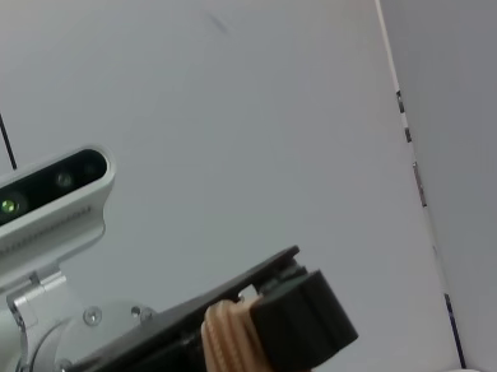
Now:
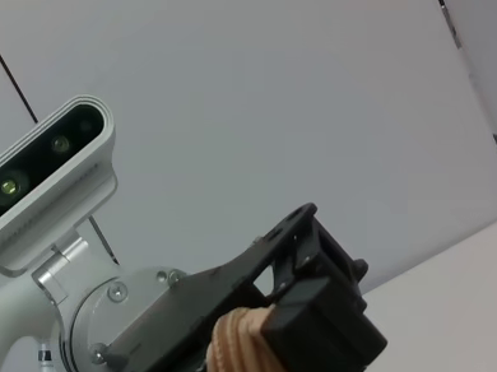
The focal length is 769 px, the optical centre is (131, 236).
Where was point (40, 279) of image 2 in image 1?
[15, 301]
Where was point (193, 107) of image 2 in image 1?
[171, 207]
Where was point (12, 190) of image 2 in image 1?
[10, 209]
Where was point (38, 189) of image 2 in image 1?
[35, 212]
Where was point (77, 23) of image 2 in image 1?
[80, 108]
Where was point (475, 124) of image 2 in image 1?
[428, 279]
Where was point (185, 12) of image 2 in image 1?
[181, 119]
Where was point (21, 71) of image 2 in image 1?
[17, 140]
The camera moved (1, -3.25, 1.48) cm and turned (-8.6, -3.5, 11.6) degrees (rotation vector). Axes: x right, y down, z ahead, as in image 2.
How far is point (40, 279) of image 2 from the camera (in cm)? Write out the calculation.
Same point in image 1: (15, 301)
Lens distortion: small
Corrected for the turn = (15, 301) rotated by (8.6, 3.5, -11.6) degrees = (66, 203)
Disparity in y = 203 − 279 = -76 px
Pixels from centre = 203 − 236 = -33 px
Depth = (focal length × move down − pixels from centre × move ahead) ÷ disparity = (769 × (-3.25) − (-33) × 1.48) ÷ (-76) = (-2499.25 − (-48.84)) ÷ (-76) = -2450.41 ÷ (-76) = 32.2 cm
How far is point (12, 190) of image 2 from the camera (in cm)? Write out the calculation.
Same point in image 1: (10, 209)
Lens distortion: small
Corrected for the turn = (10, 209) rotated by (8.6, 3.5, -11.6) degrees = (41, 114)
Disparity in y = 114 − 190 = -76 px
Pixels from centre = 114 − 236 = -122 px
Depth = (focal length × move down − pixels from centre × move ahead) ÷ disparity = (769 × (-3.25) − (-122) × 1.48) ÷ (-76) = (-2499.25 − (-180.56)) ÷ (-76) = -2318.69 ÷ (-76) = 30.5 cm
